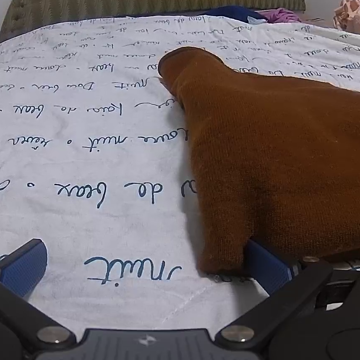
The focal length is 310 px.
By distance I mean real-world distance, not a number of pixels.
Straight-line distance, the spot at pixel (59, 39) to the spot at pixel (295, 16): 107.7cm.
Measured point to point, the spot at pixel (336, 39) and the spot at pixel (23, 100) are 70.1cm apart.
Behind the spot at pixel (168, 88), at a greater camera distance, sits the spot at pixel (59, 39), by 21.7cm.
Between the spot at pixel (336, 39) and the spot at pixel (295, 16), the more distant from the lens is the spot at pixel (295, 16).
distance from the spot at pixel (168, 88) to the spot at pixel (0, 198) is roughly 21.8cm
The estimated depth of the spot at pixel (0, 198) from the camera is 18.6cm.
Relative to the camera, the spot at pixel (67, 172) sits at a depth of 21.6cm.
